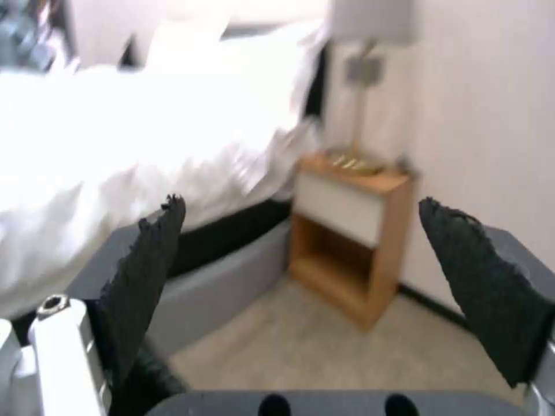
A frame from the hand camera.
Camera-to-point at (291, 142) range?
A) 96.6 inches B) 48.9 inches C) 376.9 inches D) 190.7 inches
B)

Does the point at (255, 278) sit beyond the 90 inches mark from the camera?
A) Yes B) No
B)

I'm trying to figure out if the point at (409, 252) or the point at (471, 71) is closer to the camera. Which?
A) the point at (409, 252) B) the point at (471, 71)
B)

